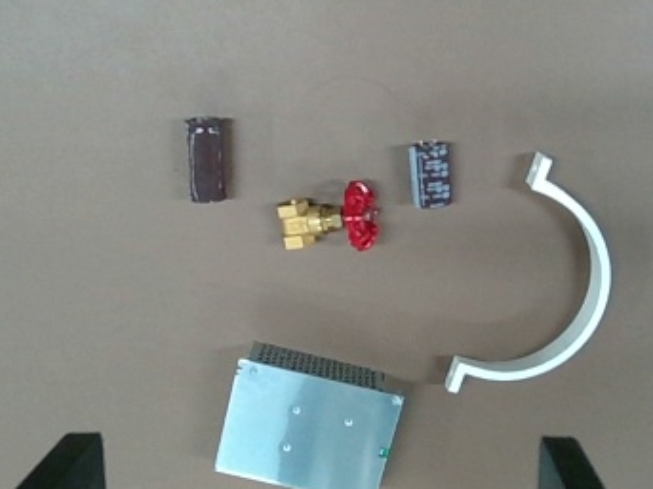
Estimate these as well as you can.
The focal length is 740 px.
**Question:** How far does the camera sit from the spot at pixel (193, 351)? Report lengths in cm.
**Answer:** 61.4

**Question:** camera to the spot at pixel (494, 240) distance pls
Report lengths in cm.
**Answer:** 57.6

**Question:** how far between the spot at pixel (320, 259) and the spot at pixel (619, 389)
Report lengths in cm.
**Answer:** 26.9

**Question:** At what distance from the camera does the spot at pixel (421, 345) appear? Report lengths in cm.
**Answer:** 60.1

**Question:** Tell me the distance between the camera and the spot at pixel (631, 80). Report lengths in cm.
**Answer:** 53.8

